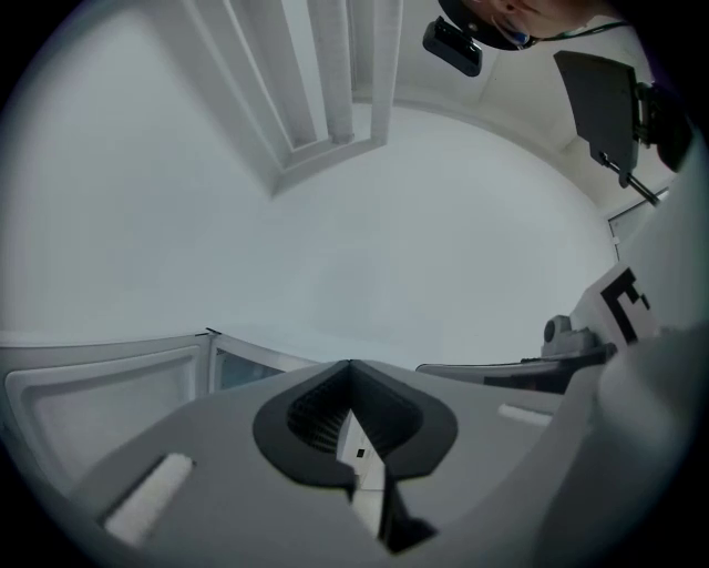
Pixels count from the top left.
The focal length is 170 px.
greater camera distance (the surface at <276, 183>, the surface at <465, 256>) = the surface at <276, 183>
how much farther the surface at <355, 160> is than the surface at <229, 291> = 18.3 centimeters
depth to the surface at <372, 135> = 72.3 centimeters
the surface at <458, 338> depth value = 56.3 centimeters
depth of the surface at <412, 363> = 55.7 centimeters
